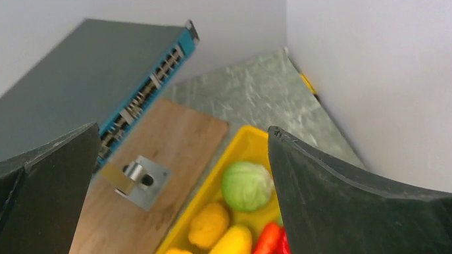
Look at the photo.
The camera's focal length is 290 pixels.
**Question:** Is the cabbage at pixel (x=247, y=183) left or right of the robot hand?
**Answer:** right

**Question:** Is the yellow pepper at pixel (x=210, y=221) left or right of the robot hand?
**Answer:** right

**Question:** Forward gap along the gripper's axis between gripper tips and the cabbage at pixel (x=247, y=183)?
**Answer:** about 13.1cm

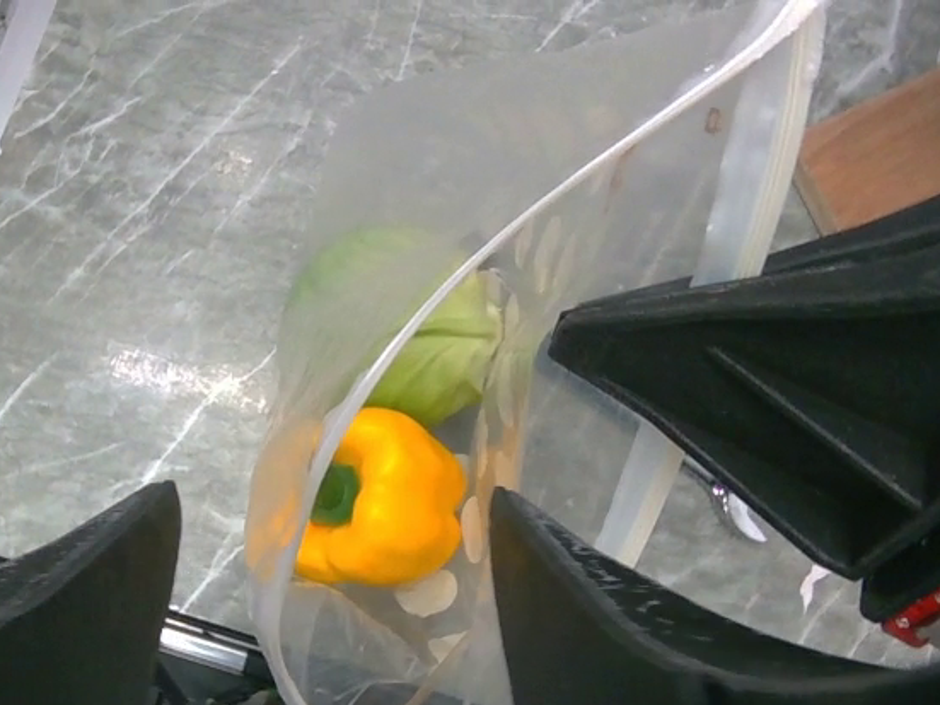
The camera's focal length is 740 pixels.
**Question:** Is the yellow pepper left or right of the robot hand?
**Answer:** right

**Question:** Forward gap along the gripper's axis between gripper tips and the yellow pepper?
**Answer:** about 6.9cm

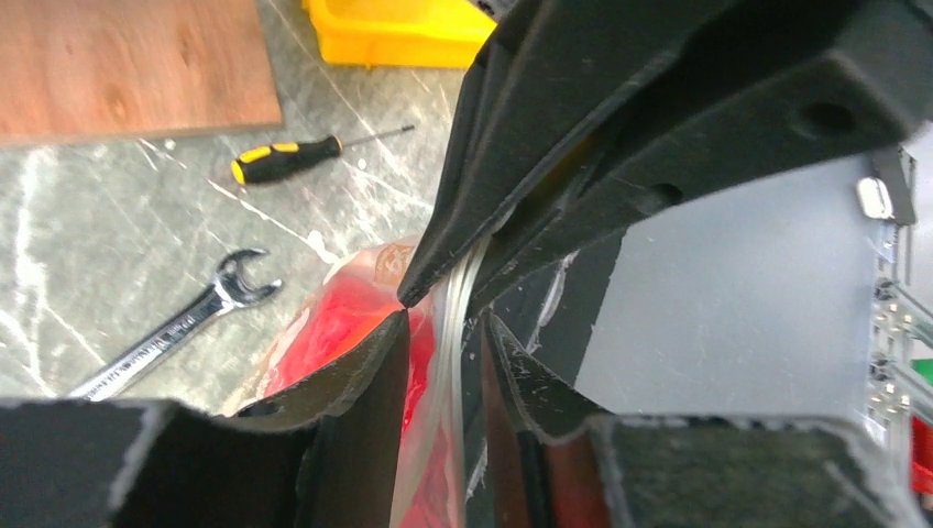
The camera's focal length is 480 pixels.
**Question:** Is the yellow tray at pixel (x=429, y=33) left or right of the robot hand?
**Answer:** left

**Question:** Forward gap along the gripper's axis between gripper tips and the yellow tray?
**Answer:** about 31.9cm

